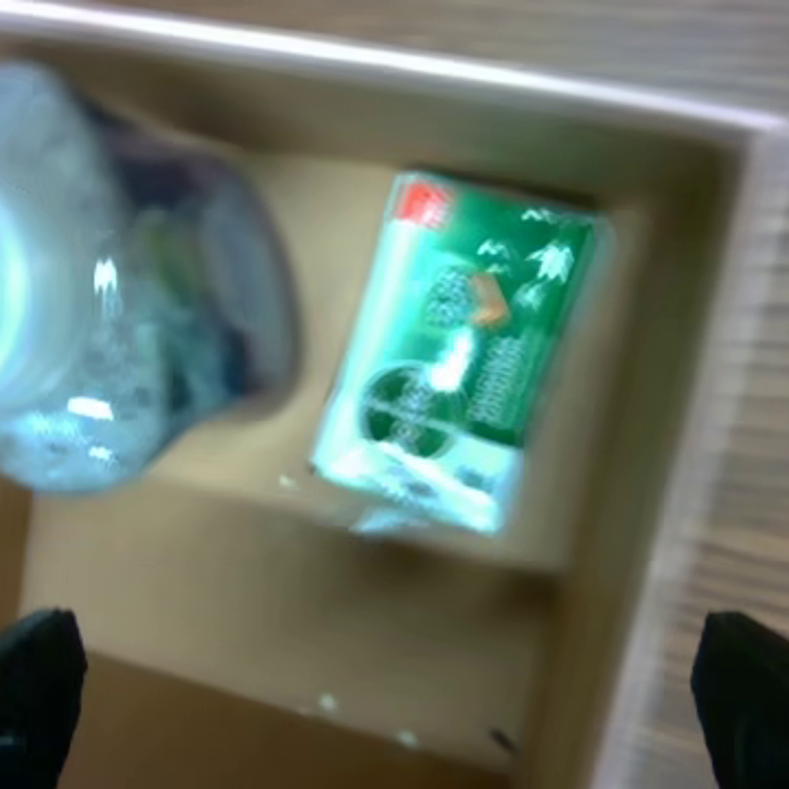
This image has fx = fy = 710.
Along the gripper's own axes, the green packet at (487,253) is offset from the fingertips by 1.1 inches right, 1.1 inches up and 4.4 inches forward.
